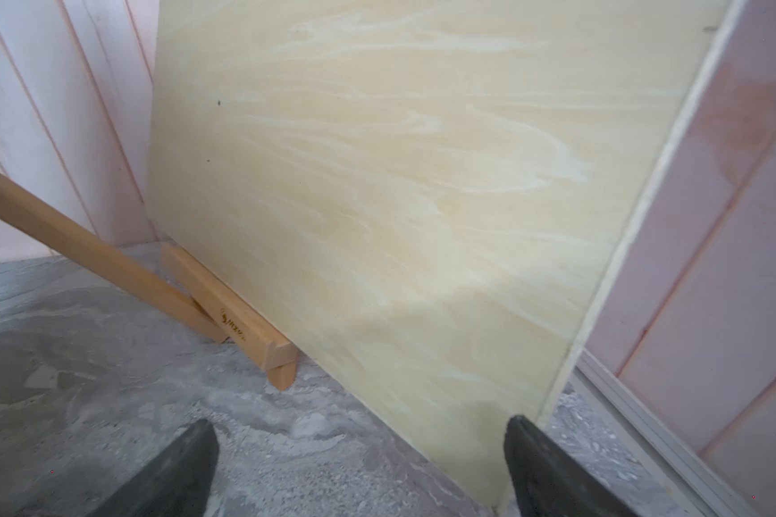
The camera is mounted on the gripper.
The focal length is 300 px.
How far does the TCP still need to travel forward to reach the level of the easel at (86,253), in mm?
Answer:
117 mm
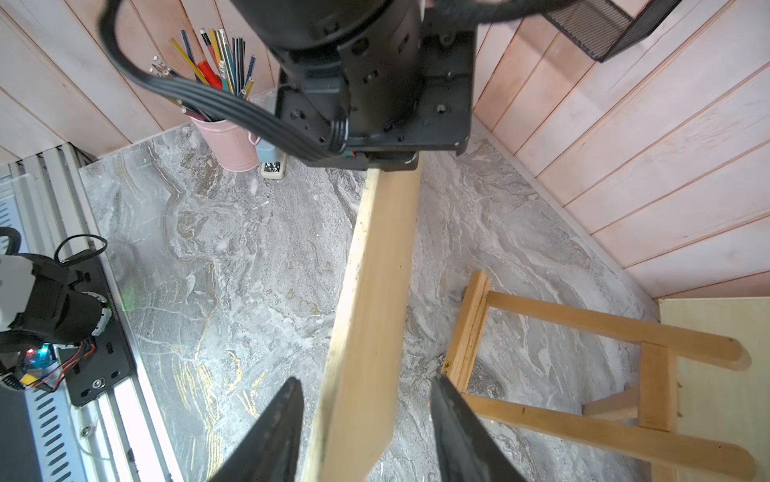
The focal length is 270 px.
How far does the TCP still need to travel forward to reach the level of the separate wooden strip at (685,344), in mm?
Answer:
97 mm
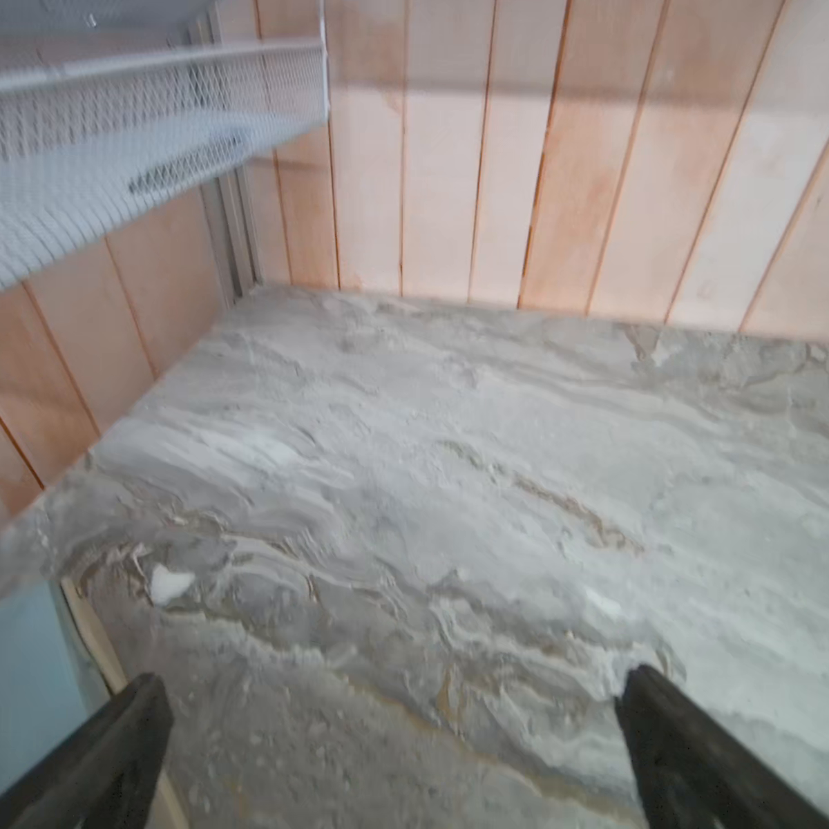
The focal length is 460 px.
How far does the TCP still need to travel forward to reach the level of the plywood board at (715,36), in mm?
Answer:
328 mm
